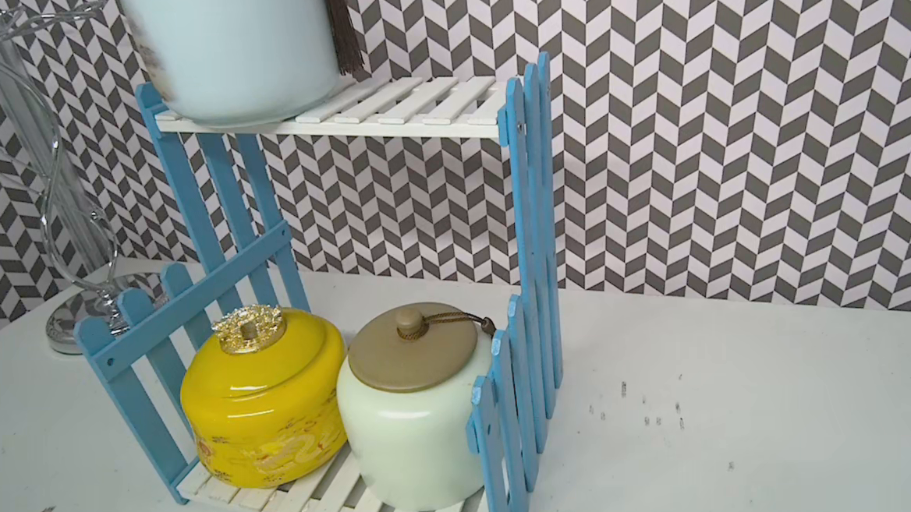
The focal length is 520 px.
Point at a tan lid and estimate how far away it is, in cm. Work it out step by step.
Position in the image: (412, 347)
Endpoints: (351, 369), (489, 321)
Size in pixels = √((489 − 351)² + (369 − 321)²) = 146 px
Real size ≈ 11.5 cm
Distance = focal length × real size / size in pixels = 520 × 11.5 / 146 = 41.0 cm
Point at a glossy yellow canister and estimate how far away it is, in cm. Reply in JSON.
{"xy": [261, 376], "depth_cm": 38.9}
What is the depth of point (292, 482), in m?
0.428
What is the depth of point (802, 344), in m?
0.554
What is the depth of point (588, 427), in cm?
47.3
